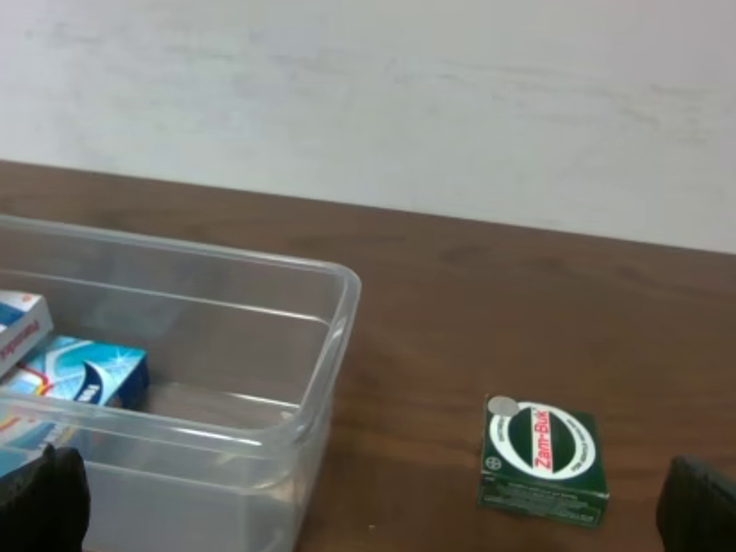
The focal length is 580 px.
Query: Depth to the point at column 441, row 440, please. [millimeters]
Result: Looks like 337 millimeters.
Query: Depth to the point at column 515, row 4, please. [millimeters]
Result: Looks like 506 millimeters.
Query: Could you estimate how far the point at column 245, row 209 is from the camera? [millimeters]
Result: Depth: 592 millimeters.
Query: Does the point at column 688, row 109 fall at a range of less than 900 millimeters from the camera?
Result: yes
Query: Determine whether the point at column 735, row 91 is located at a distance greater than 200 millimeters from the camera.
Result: yes
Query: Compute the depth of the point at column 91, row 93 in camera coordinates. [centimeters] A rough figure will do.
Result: It's 60 centimeters away.
